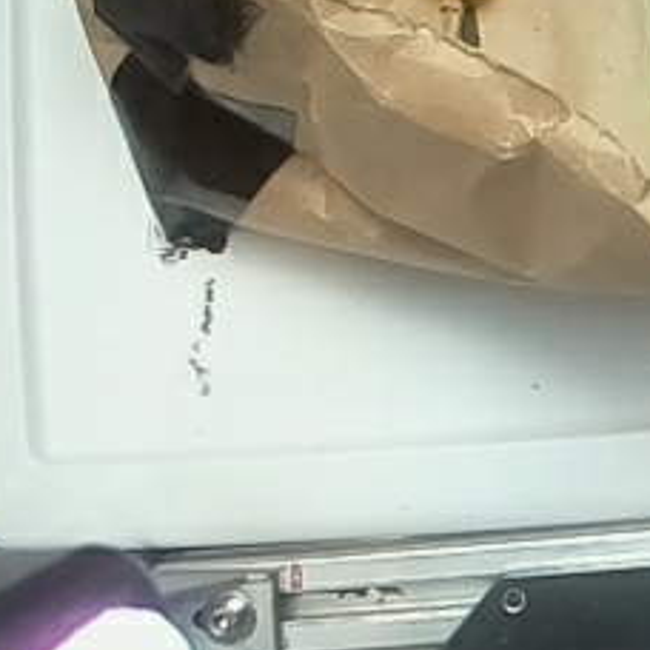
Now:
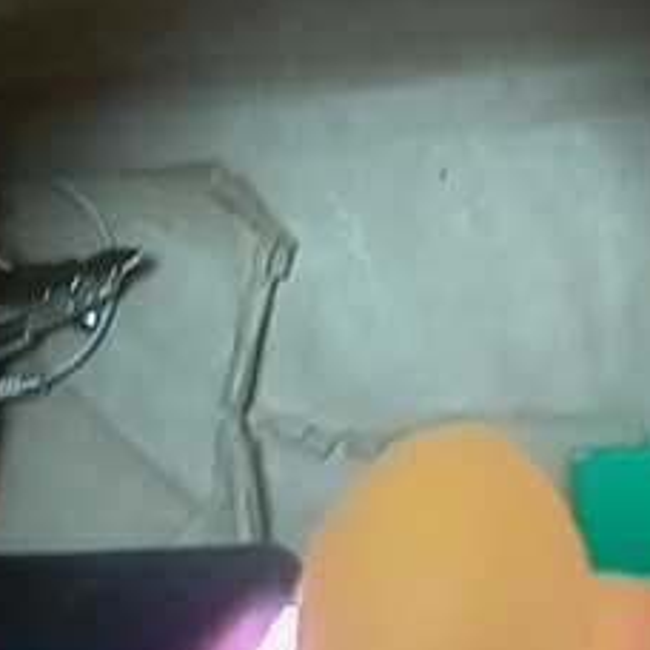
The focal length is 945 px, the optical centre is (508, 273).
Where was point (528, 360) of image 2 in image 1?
out of view
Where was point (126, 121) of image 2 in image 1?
out of view
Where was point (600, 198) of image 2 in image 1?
out of view
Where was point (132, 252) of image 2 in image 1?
out of view
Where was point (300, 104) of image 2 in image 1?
out of view
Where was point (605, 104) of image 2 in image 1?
out of view
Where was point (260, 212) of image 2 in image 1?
out of view
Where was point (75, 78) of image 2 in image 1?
out of view
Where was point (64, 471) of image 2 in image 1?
out of view
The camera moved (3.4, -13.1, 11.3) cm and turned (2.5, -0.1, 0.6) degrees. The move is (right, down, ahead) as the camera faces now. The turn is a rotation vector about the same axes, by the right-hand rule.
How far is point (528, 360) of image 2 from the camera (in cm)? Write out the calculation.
Match in image 1: out of view, so can't triangulate
Estimated depth ≈ 19.1 cm
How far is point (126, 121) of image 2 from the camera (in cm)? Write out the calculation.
Match in image 1: out of view, so can't triangulate
Estimated depth ≈ 19.4 cm
